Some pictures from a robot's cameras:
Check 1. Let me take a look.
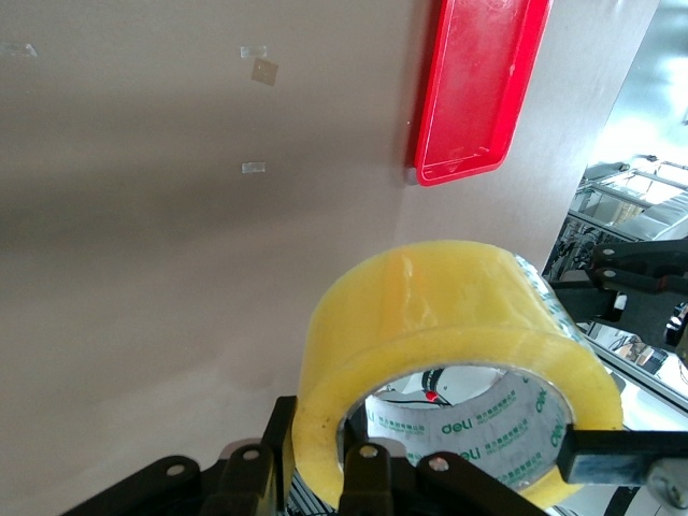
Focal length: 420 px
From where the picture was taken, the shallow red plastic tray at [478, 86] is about 0.725 m away.
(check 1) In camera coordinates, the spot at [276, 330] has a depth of 0.697 m.
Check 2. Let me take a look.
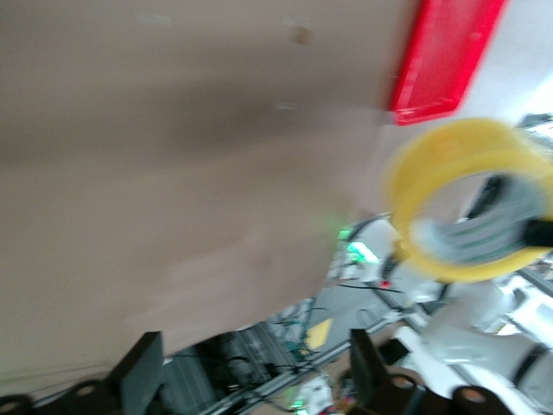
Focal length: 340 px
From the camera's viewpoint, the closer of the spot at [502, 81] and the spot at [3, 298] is the spot at [3, 298].
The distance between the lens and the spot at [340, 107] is 0.660 m.
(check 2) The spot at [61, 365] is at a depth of 0.636 m.
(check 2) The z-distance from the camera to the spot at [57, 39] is 0.363 m.
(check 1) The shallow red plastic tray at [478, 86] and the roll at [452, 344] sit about 0.722 m from each other.
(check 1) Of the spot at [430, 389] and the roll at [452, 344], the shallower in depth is the roll at [452, 344].
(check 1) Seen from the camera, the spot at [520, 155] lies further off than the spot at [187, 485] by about 0.830 m.
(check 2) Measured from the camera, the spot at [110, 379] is 0.116 m away.
